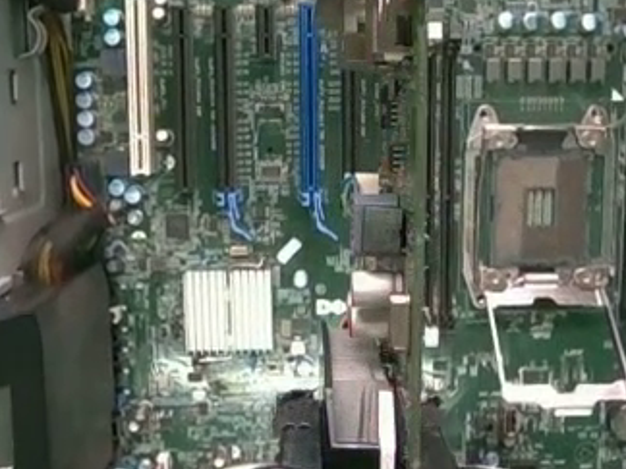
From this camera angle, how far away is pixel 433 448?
12.8 cm

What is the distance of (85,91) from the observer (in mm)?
367

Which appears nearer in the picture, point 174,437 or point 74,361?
point 74,361

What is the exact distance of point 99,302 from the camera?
349 mm

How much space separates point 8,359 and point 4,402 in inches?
0.58

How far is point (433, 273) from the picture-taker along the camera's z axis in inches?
15.25

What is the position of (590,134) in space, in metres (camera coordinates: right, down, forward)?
(0.138, -0.050, 0.375)

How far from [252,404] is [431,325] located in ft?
0.331

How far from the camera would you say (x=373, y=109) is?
37.4 centimetres

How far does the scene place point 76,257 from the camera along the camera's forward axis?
323 millimetres

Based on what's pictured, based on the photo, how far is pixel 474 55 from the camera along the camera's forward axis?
14.62 inches

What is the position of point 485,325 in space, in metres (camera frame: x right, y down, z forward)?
(0.089, 0.046, 0.393)

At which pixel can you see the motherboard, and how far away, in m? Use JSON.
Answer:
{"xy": [259, 193], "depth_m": 0.380}

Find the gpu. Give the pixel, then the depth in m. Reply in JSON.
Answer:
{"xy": [358, 462], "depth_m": 0.124}

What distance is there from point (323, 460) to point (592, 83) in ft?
1.002

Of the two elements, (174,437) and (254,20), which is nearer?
(254,20)

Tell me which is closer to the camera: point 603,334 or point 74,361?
point 74,361

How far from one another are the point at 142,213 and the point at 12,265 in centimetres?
8.2

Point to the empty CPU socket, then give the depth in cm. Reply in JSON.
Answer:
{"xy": [543, 201], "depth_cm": 38.3}

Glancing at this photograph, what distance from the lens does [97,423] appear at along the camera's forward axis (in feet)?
1.139
